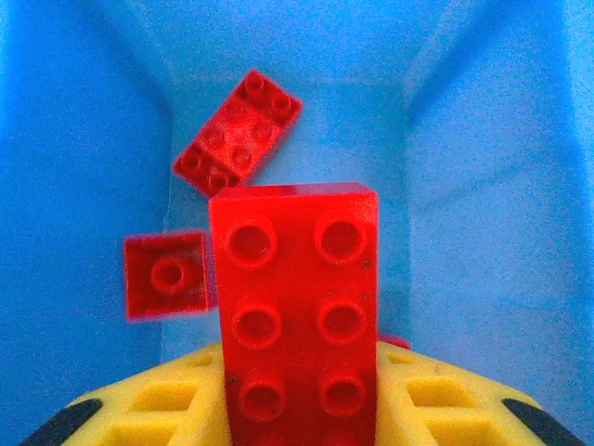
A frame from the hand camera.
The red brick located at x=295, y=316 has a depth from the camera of 2.7 inches.
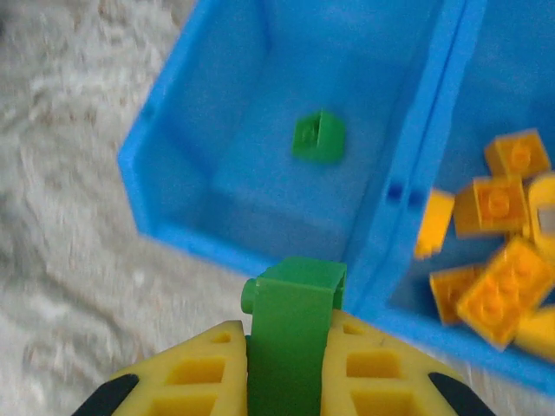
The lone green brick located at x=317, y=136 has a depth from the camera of 10.7 inches.
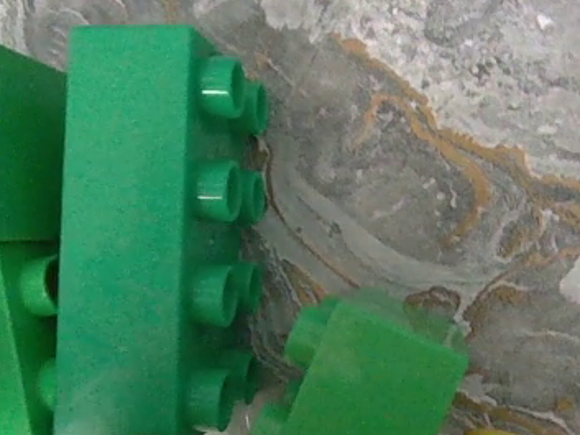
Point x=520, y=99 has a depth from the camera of 4.4 inches.
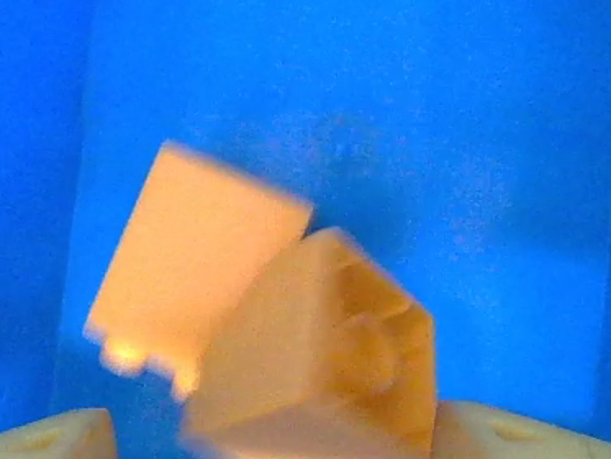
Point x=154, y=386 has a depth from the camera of 5.9 inches.
